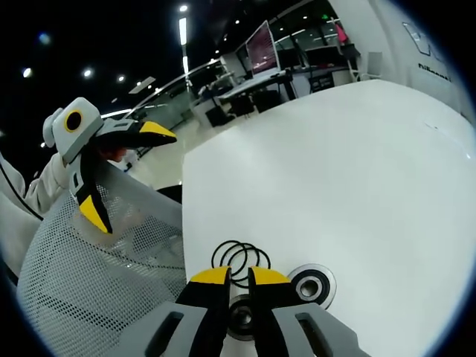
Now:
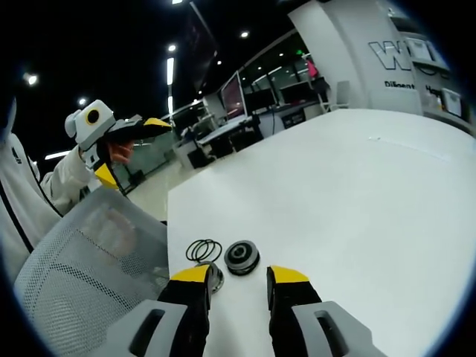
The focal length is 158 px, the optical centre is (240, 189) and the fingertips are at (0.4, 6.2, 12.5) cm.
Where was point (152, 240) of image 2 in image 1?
[162, 222]
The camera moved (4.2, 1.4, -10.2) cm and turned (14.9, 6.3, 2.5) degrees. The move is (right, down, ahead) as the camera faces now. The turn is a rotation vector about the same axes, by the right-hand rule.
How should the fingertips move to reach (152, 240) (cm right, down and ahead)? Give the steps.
Match in image 1: (162, 222)
Lens distortion: too large to triangulate
Estimated depth ≈ 28.6 cm
Right of the camera ≈ -18.6 cm
Down from the camera ≈ 10.9 cm
Offset = (right, down, depth) − fingertips = (-18.6, 10.9, 28.6) − (0.4, 6.2, 12.5) = (-19.0, 4.7, 16.1) cm
Between the fingers? no
